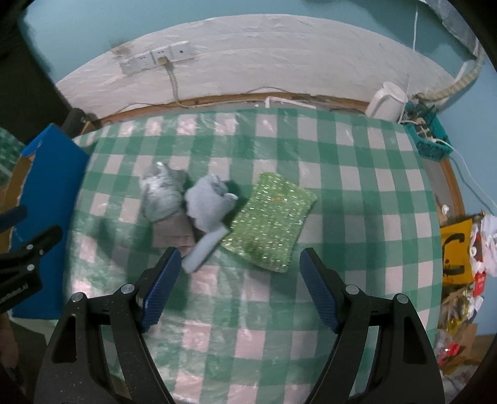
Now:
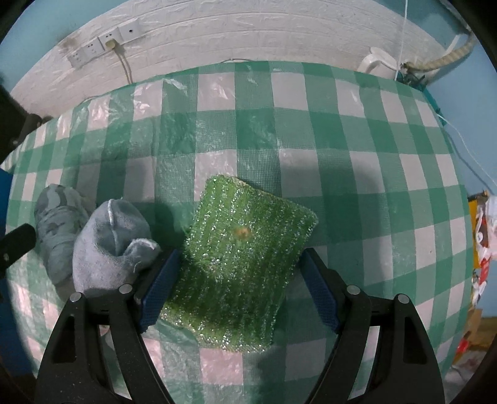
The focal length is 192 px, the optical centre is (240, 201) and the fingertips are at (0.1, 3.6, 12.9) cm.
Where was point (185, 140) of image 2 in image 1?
[248, 151]
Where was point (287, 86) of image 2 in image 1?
[306, 126]
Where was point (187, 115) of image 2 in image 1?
[250, 137]
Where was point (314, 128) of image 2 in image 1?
[320, 151]
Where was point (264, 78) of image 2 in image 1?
[294, 120]
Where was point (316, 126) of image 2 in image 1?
[321, 150]
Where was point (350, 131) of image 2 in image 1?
[341, 154]
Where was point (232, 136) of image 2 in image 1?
[274, 152]
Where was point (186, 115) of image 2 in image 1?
[249, 137]
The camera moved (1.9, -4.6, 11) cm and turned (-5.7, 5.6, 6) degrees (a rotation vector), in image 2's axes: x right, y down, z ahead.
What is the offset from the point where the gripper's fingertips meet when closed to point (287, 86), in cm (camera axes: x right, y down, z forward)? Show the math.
Match in image 1: (306, 126)
Lens distortion: too large to triangulate
Depth ~ 13.5 cm
Right of the camera ~ 3.9 cm
Down from the camera ~ -9.5 cm
From the fingertips = (right, down, depth) - fingertips = (3.9, -9.5, 13.5) - (0.1, 3.6, 12.9) = (3.8, -13.1, 0.6) cm
Would closing now pinch that exact spot? no
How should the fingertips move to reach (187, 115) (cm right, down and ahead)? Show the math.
Match in image 1: (250, 137)
Lens distortion: too large to triangulate
Depth ~ 13.6 cm
Right of the camera ~ -4.1 cm
Down from the camera ~ -6.8 cm
From the fingertips = (right, down, depth) - fingertips = (-4.1, -6.8, 13.6) - (0.1, 3.6, 12.9) = (-4.2, -10.4, 0.7) cm
Would closing now pinch that exact spot? no
